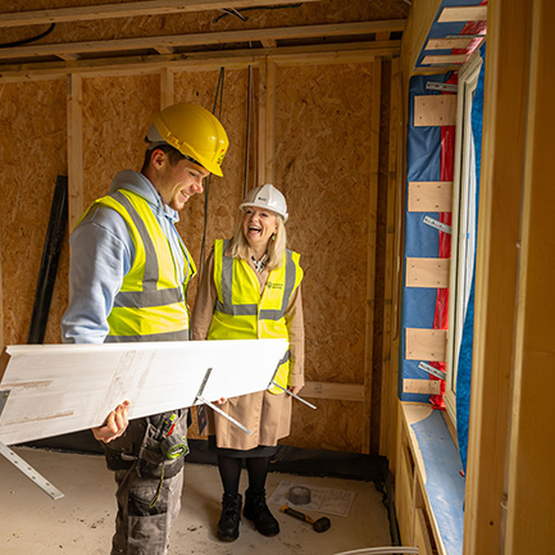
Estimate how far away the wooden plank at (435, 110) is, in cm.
276.2
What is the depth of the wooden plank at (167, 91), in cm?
370.1
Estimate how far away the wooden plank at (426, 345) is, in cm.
285.9
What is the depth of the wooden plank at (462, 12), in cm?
195.0
